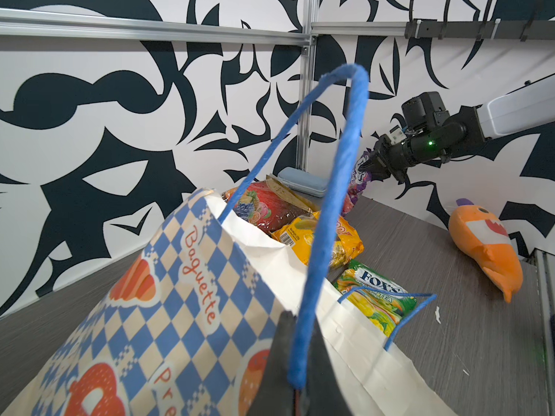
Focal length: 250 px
the orange plush shark grip opening: 3 inches.
the orange plush shark z distance from camera: 21 inches.
